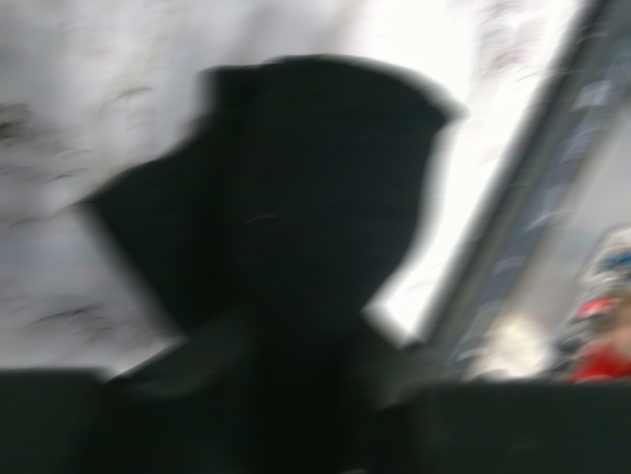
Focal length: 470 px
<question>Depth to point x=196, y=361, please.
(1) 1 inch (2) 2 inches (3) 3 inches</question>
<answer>3</answer>
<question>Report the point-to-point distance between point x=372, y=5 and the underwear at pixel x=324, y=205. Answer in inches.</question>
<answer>3 inches</answer>
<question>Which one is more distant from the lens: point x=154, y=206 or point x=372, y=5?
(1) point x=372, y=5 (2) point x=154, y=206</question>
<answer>1</answer>
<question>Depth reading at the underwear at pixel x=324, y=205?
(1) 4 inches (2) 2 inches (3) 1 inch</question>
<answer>1</answer>
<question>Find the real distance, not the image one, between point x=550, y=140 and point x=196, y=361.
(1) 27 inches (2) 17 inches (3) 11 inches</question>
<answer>3</answer>
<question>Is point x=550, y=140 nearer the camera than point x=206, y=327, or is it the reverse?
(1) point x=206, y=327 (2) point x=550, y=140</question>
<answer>1</answer>
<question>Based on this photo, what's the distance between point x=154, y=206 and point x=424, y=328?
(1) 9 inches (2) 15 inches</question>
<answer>1</answer>
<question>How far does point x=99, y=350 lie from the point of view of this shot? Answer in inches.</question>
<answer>5 inches</answer>
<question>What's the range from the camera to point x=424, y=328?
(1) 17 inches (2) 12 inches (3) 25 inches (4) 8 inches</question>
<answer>2</answer>
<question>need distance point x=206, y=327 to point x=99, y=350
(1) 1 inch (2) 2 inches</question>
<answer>2</answer>
